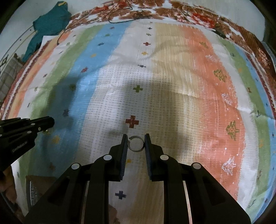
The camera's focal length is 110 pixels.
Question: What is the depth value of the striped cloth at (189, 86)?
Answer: 17.8 centimeters

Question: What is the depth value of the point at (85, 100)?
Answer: 18.3 centimeters

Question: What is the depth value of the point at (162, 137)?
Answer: 14.9 centimeters

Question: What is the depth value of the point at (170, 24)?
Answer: 31.3 centimeters

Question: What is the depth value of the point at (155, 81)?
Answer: 18.4 centimeters

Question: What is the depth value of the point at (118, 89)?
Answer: 18.4 centimeters

